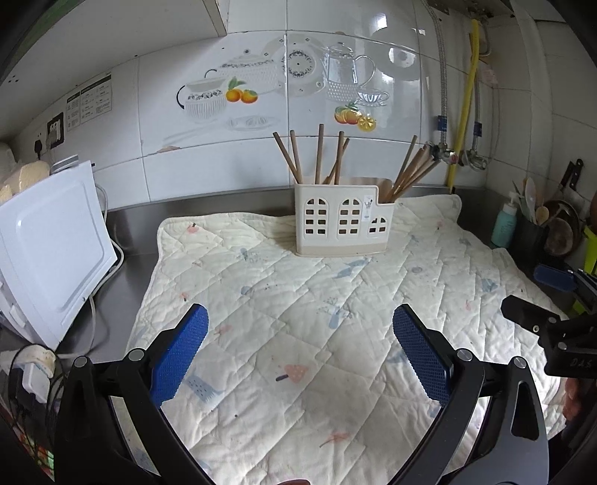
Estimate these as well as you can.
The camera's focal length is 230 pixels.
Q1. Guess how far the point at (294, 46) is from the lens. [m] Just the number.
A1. 0.349

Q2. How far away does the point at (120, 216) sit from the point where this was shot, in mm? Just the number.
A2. 433

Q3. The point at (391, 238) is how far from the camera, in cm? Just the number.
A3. 50.8

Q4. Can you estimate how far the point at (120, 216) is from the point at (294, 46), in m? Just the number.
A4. 0.554

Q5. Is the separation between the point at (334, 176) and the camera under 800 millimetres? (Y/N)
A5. Y.

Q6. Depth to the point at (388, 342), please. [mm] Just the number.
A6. 260

